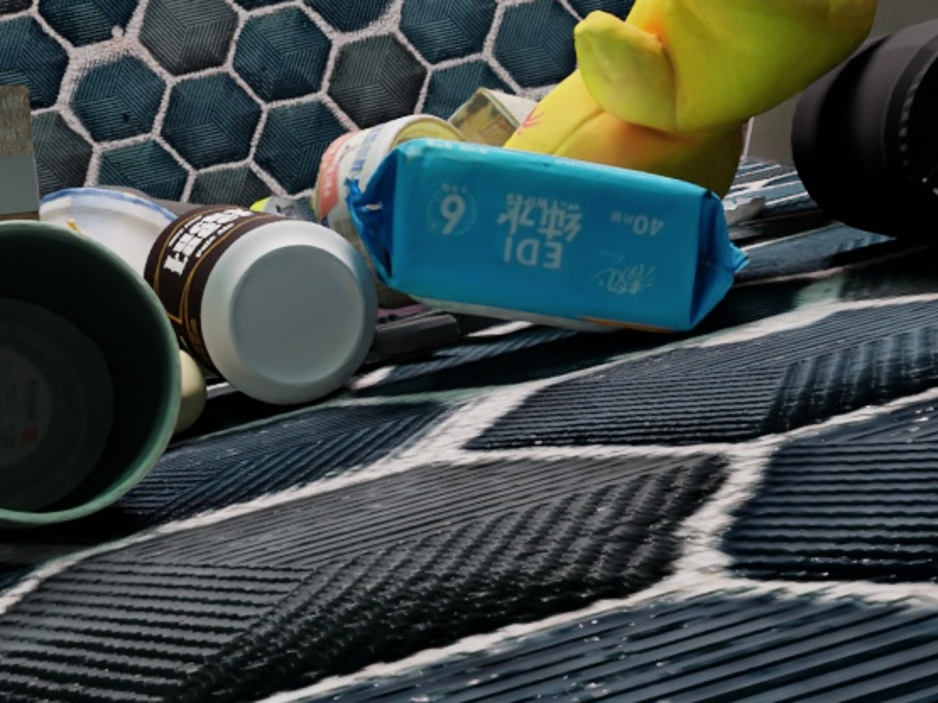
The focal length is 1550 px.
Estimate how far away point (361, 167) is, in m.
0.693
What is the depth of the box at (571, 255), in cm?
81.7
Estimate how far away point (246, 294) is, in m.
0.612
